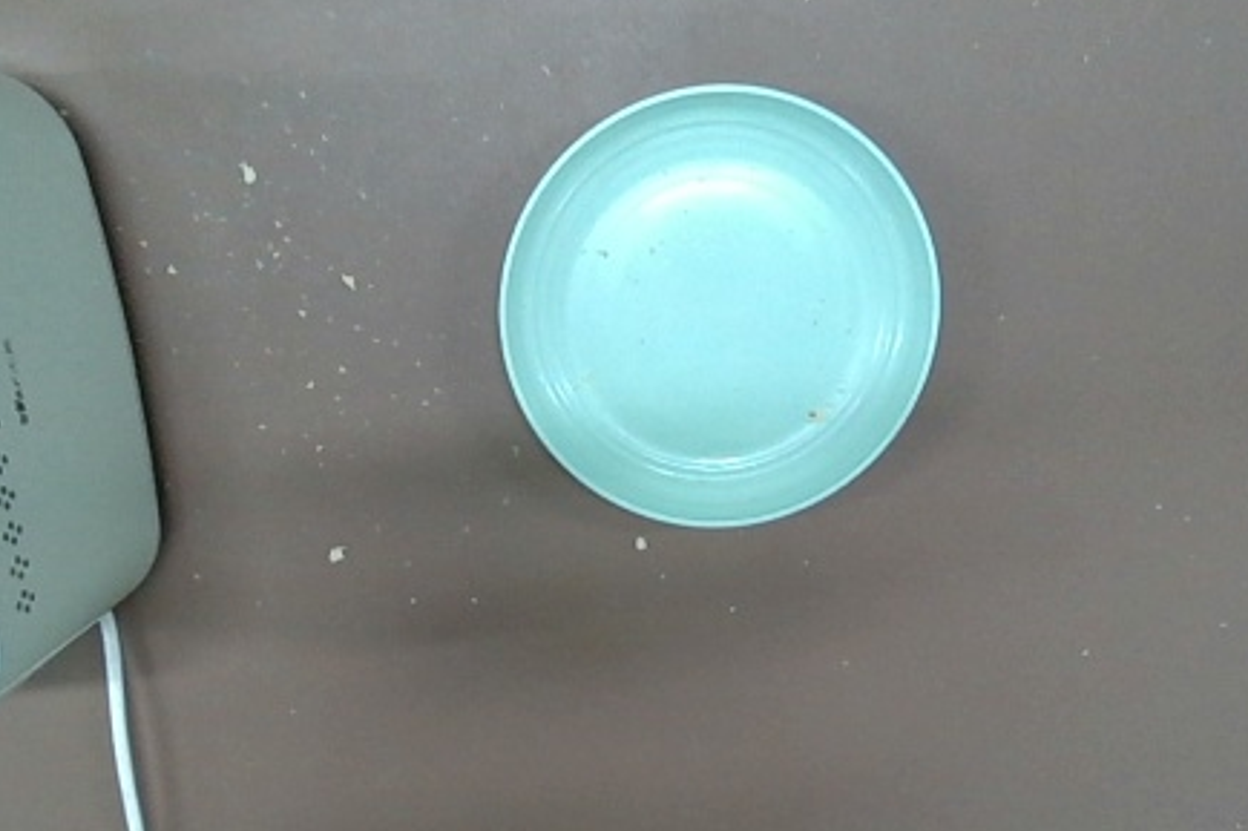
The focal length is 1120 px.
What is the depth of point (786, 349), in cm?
52.5
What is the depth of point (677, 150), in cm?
49.9
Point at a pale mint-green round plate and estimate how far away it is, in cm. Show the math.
Pixel: (720, 297)
Edge pixels: (501, 306), (938, 306)
Size in the image = 938 - 501 = 437 px
Physical size ≈ 19.8 cm
Distance = focal length · physical size / size in the image = 1120 · 19.8 / 437 = 50.7 cm
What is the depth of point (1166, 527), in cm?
55.4
